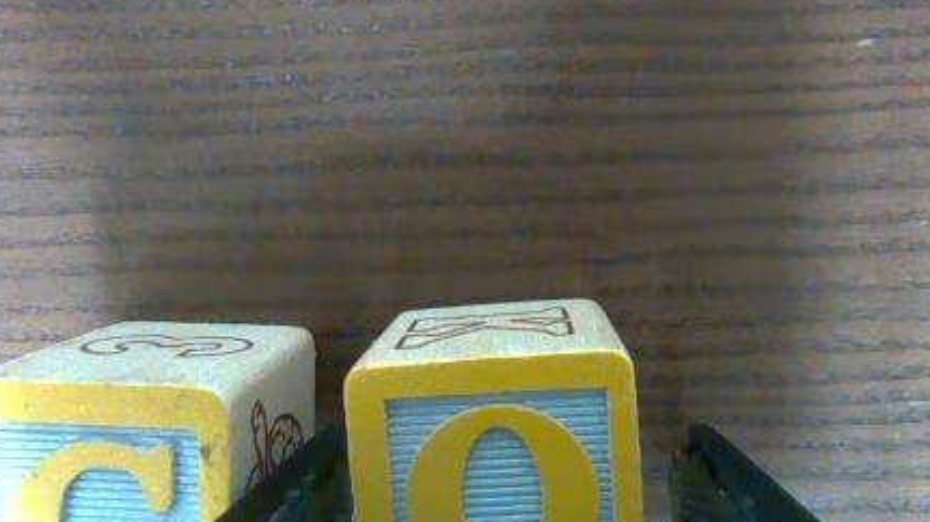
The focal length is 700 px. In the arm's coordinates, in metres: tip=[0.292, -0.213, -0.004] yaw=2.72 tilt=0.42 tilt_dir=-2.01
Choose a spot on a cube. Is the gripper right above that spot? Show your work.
Cube: at (493, 415)
Spot straight below the gripper: (503, 466)
Gap right in the picture ≈ -0.001 m
Gap up in the picture ≈ 0.015 m
Picture right, in the arm's axes = (cos(yaw), sin(yaw)) = (cos(2.72), sin(2.72)) = (-0.912, 0.409)
Picture up, in the arm's axes = (-sin(yaw), cos(yaw)) = (-0.409, -0.912)
Move = gap right × picture right + gap up × picture up = -0.001 × (-0.912, 0.409) + 0.015 × (-0.409, -0.912) = (-0.005, -0.014) m
Target = tip + move = (0.292, -0.213) + (-0.005, -0.014) = (0.287, -0.227) m
Length of the move = √((-0.005)² + (-0.014)²) = 0.015 m
Lined up (within 0.02 m)? 0.015 < 0.02, so yes
